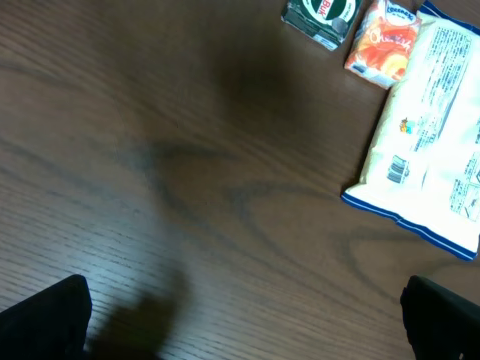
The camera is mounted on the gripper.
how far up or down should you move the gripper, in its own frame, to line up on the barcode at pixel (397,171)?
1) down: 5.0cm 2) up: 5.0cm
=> 1) down: 5.0cm
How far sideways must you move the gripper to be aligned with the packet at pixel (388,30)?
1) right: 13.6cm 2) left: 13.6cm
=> 1) right: 13.6cm
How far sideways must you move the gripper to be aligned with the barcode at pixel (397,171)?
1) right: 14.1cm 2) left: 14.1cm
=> 1) right: 14.1cm
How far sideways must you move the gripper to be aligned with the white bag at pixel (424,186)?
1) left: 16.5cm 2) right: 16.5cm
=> 2) right: 16.5cm
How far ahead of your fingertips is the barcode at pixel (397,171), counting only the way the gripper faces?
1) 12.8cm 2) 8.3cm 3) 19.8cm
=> 3) 19.8cm
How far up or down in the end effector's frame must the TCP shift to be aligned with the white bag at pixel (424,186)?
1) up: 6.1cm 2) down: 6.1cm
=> 2) down: 6.1cm
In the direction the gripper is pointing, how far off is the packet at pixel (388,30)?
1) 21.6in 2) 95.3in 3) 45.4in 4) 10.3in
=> 4) 10.3in
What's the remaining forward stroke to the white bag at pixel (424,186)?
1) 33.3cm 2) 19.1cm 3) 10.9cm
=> 2) 19.1cm
